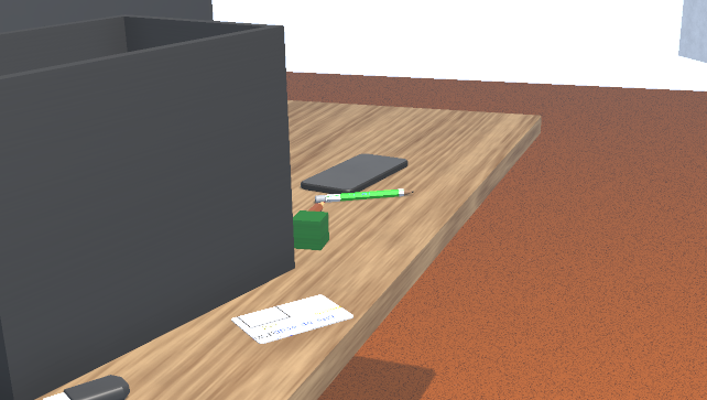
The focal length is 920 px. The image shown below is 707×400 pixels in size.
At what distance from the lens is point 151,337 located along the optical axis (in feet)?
2.316

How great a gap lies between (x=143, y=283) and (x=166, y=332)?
0.051 metres

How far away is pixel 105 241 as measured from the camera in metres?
0.653

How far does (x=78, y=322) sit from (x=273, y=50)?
277mm

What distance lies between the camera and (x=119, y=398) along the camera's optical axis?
24.18 inches

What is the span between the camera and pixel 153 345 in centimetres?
69.9

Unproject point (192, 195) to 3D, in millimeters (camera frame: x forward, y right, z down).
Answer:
(718, -127, -3)

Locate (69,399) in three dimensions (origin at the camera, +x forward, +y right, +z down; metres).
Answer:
(0.603, -0.189, 0.133)

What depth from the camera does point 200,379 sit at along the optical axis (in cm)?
64.7

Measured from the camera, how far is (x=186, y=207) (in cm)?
71.5

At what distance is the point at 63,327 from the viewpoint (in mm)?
634

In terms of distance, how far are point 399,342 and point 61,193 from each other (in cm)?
169.3

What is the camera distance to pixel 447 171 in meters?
1.133

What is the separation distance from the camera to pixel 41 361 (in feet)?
2.045

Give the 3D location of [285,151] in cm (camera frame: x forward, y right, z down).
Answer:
(80.4, -5.9, -4.2)
